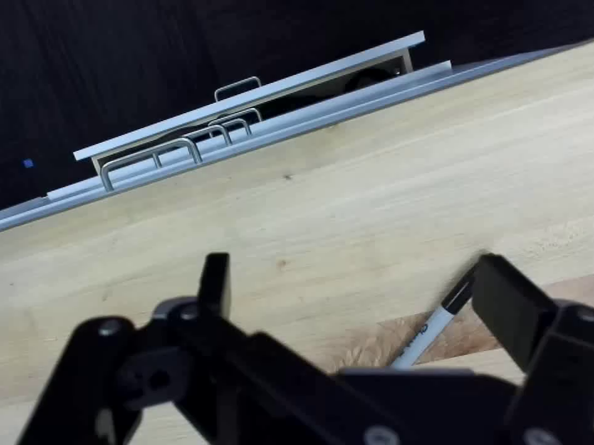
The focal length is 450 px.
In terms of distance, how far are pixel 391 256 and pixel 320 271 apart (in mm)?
53

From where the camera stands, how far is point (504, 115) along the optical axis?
0.302 meters

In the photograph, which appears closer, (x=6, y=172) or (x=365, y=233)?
(x=365, y=233)

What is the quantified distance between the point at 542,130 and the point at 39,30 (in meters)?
1.287

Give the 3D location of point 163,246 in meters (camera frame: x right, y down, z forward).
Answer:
(-0.104, 0.018, 0.345)

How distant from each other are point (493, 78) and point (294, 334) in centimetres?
22.8

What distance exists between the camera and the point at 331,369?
1.198 feet

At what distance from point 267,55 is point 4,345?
96.1 centimetres

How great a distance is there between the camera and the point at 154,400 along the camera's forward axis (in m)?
0.112

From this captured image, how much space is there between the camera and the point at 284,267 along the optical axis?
1.126 feet

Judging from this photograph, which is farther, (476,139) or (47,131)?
(47,131)

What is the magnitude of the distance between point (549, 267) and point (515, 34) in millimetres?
983

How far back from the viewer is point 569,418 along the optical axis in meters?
0.076

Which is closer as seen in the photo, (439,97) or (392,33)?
(439,97)

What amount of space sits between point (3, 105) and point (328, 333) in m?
1.283

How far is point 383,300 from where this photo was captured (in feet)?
1.132

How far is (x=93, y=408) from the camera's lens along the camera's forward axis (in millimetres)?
81

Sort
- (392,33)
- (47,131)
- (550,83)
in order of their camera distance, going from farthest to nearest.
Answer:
(47,131) > (392,33) > (550,83)

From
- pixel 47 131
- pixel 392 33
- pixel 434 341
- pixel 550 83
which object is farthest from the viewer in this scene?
pixel 47 131

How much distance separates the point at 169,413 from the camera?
38.9cm

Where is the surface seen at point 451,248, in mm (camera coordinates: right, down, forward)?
(109, 18, 330)

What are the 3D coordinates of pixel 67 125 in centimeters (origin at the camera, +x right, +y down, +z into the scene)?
(-64.2, -27.1, 123.2)

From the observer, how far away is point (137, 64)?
118.0cm
